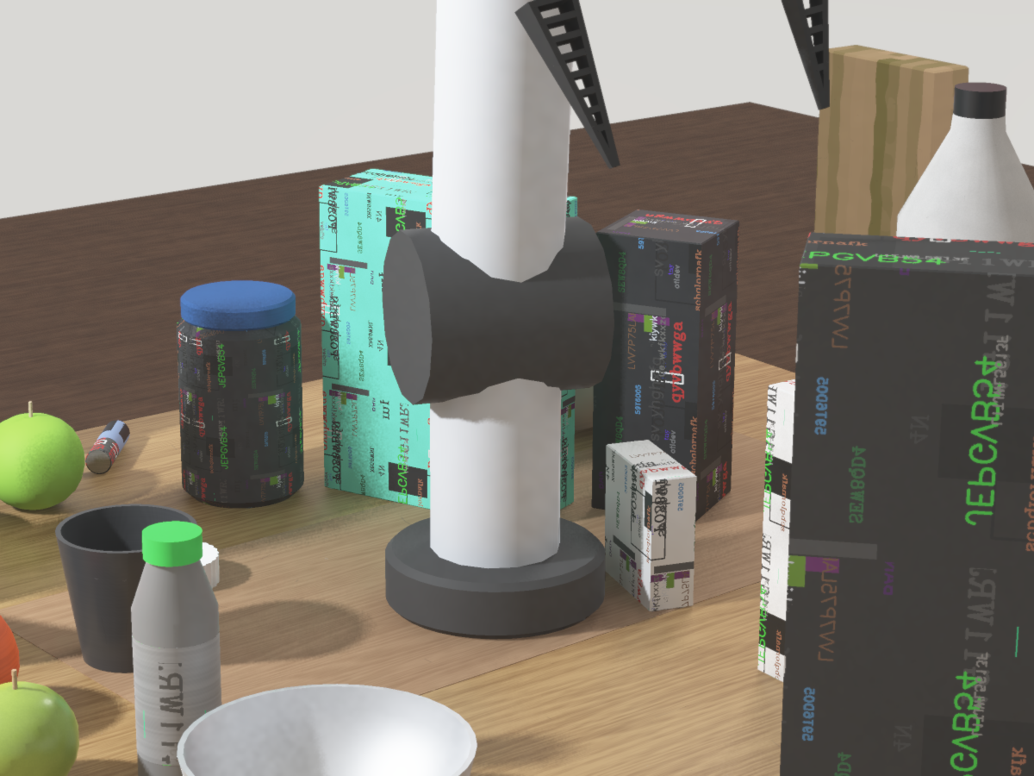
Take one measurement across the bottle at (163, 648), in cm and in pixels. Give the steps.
Actual size ≈ 4.3 cm
Edges: (133, 650), (219, 647)
Apparent size = √((219 − 133)² + (650 − 647)²) = 86 px
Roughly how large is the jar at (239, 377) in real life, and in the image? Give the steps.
Actual size ≈ 15.3 cm
Edges: (237, 280), (242, 508)
Apparent size = √((242 − 237)² + (508 − 280)²) = 228 px
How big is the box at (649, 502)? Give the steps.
Actual size ≈ 10.5 cm
Edges: (648, 610), (651, 442)
Apparent size = √((651 − 648)² + (610 − 442)²) = 168 px
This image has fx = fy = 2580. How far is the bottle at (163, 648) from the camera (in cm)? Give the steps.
Distance from the camera = focal length × actual size / apparent size = 2580 × 4.3 / 86 = 129.0 cm
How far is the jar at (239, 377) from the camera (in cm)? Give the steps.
Distance from the camera = focal length × actual size / apparent size = 2580 × 15.3 / 228 = 173.1 cm
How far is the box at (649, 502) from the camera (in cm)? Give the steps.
Distance from the camera = focal length × actual size / apparent size = 2580 × 10.5 / 168 = 161.2 cm
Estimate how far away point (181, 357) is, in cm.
170.3
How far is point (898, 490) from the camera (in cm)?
115.8
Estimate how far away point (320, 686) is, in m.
1.309
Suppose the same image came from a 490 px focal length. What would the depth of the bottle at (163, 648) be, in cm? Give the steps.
Distance from the camera = focal length × actual size / apparent size = 490 × 4.3 / 86 = 24.5 cm
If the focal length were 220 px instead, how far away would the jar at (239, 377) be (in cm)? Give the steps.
Distance from the camera = focal length × actual size / apparent size = 220 × 15.3 / 228 = 14.8 cm
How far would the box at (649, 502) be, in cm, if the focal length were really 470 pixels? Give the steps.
Distance from the camera = focal length × actual size / apparent size = 470 × 10.5 / 168 = 29.4 cm
